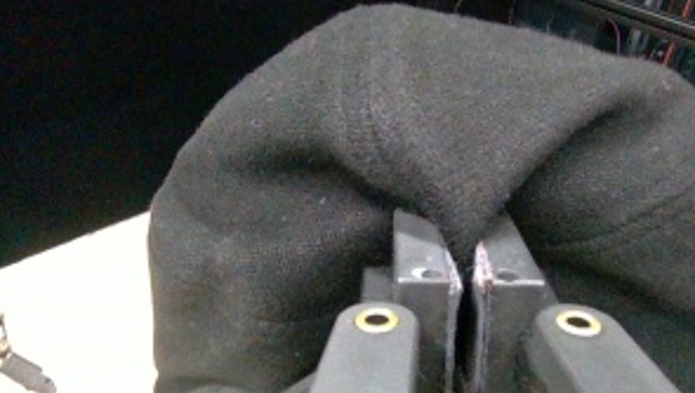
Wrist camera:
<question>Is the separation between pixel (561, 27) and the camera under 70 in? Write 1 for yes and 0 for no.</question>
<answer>1</answer>
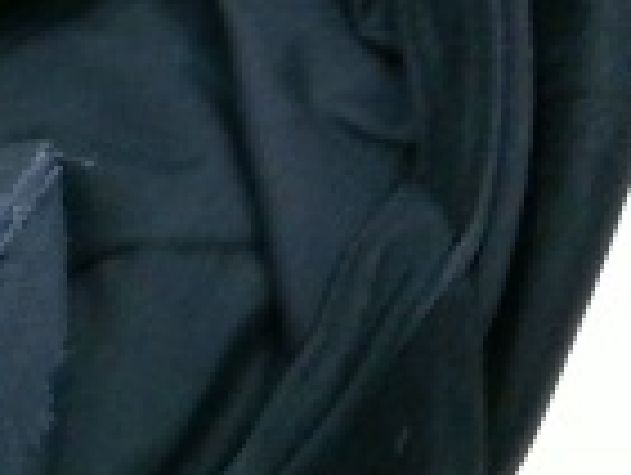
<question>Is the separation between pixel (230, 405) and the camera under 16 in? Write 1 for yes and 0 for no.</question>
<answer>1</answer>
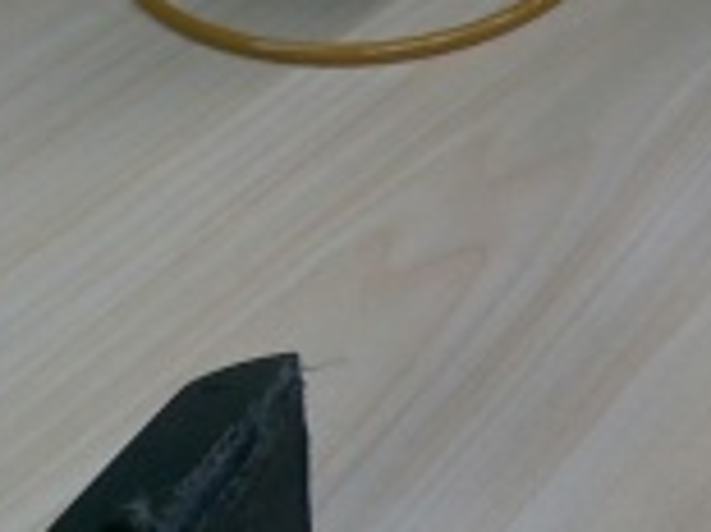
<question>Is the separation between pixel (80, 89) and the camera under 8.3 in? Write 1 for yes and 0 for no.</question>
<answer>0</answer>
